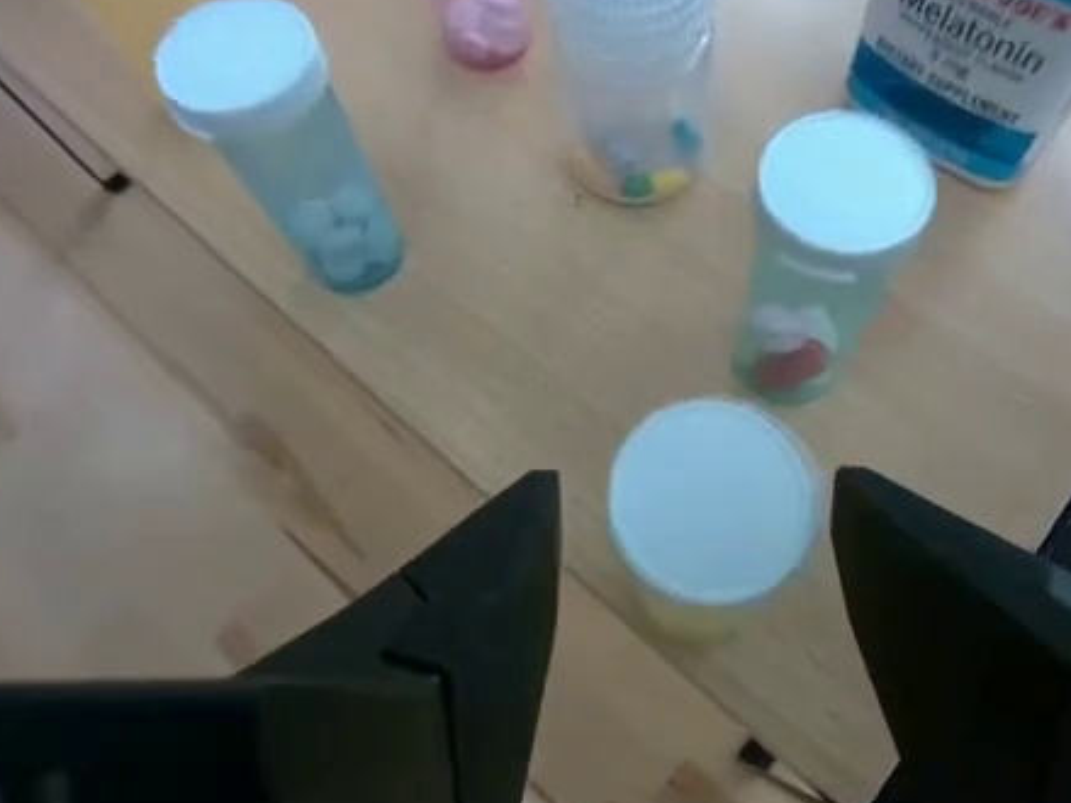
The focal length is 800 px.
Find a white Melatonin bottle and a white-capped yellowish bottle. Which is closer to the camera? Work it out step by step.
White Melatonin bottle: pixel (1001, 47), depth ~ 15.6 cm
White-capped yellowish bottle: pixel (709, 519), depth ~ 9.8 cm
Compare the depths: 9.8 < 15.6
Closer to the camera: white-capped yellowish bottle
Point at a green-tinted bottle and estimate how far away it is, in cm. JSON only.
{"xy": [828, 256], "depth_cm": 11.4}
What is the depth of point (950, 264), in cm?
18.2
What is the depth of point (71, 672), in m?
0.287
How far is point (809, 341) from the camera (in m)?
0.146
